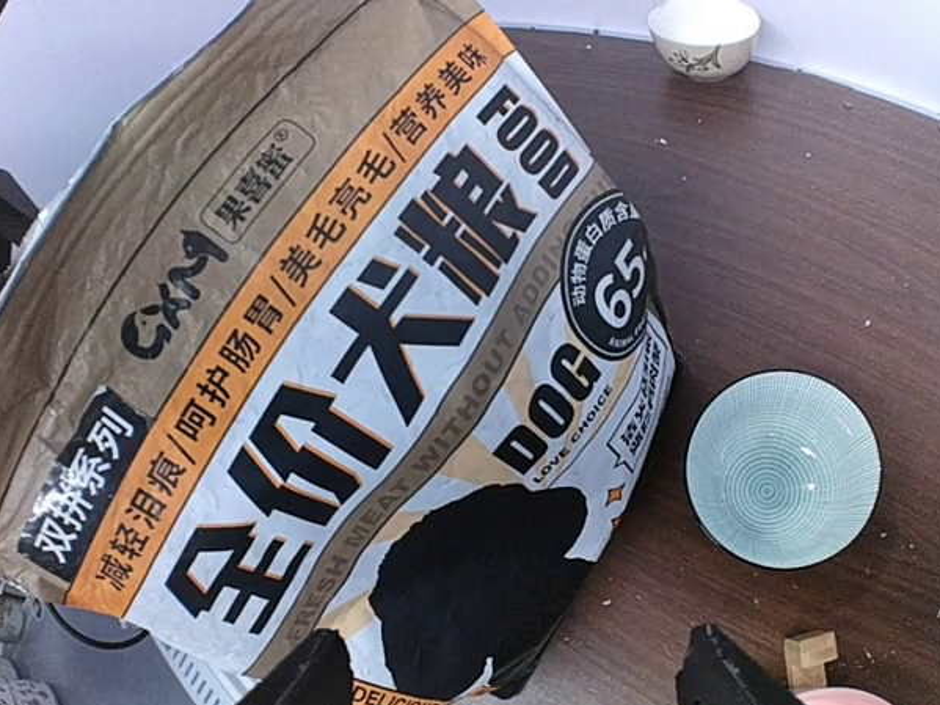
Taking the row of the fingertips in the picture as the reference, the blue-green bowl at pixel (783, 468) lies above it.
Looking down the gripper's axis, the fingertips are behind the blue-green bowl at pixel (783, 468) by 172 mm.
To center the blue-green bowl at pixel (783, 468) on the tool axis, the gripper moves 160 mm right and 76 mm down.
